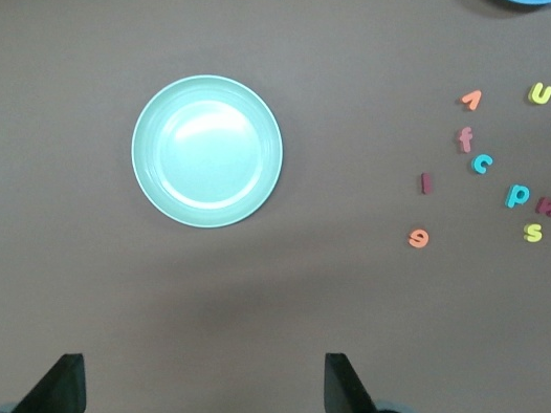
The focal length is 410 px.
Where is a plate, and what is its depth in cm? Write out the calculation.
Pixel: (205, 151)
Opposite edges: (207, 75), (207, 226)
Apparent span = 226 - 75 = 151 px
Physical span ≈ 19.7 cm
Distance = focal length × physical span / apparent span = 410 × 19.7 / 151 = 53.5 cm
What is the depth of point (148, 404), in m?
0.60
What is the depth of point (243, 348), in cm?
59.0
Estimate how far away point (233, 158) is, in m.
0.55
